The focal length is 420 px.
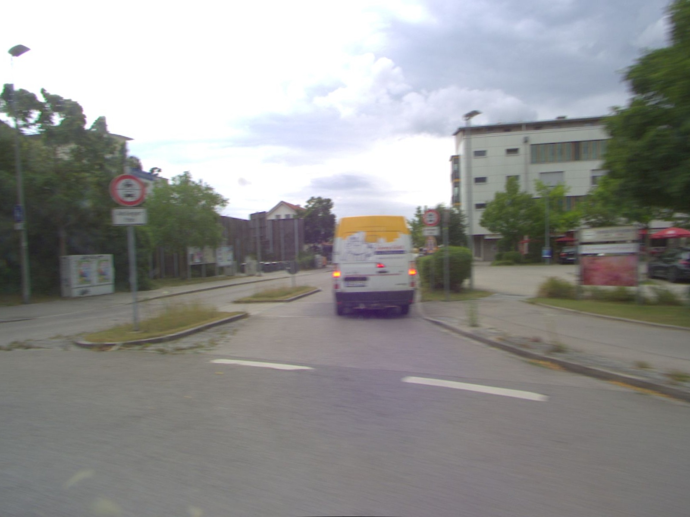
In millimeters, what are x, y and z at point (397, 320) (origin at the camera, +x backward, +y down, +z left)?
(-9958, 1413, -1232)

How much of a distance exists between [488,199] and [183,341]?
44.4 meters

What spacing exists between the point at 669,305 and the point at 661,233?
3885 centimetres

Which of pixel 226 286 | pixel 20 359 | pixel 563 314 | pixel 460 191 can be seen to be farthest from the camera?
pixel 460 191

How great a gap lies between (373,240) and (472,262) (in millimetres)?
5685

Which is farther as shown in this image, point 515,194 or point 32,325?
point 515,194

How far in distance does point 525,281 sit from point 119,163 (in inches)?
735

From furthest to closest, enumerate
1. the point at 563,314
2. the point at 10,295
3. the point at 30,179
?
the point at 30,179 > the point at 10,295 > the point at 563,314

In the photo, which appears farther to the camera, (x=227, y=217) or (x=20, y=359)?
(x=227, y=217)

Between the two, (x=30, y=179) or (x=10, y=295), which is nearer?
(x=10, y=295)

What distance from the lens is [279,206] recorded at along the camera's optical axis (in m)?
72.7

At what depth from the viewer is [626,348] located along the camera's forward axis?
5.93m

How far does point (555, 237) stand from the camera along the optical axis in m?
39.8

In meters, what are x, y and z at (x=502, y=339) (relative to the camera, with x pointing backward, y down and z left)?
(-6.90, 1.28, -2.58)

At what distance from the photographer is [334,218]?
47752 mm

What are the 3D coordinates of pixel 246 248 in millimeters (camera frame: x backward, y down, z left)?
(-45780, -982, 10580)

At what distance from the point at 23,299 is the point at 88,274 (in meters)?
2.49

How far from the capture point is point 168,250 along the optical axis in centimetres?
2831

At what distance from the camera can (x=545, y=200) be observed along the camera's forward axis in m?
39.3

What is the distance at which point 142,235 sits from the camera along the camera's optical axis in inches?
763

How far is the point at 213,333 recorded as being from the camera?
843cm

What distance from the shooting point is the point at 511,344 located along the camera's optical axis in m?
6.54

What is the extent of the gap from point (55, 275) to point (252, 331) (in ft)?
47.9
